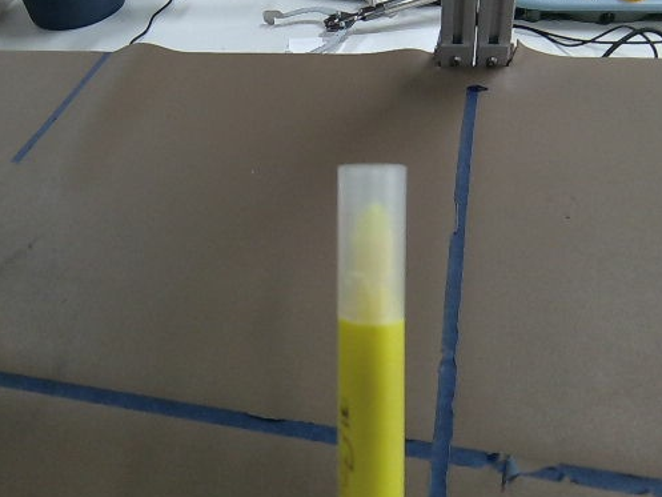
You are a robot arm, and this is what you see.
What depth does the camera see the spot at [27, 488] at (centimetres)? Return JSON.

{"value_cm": 34.1}

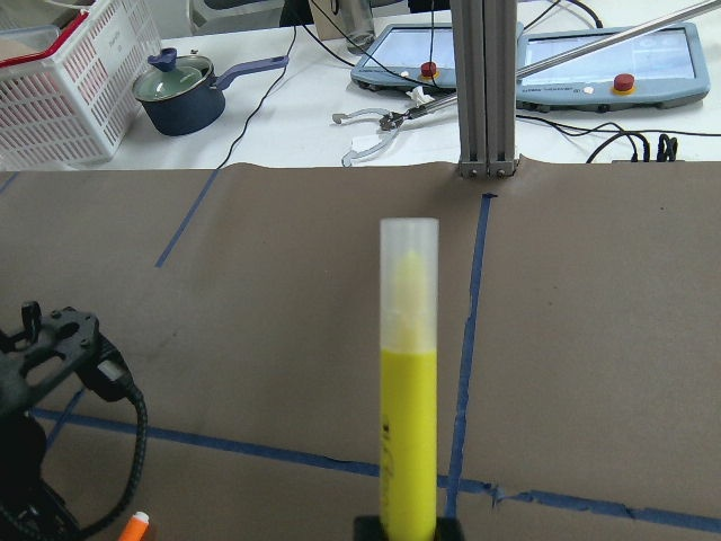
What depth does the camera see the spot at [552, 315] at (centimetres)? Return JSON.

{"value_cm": 50.1}

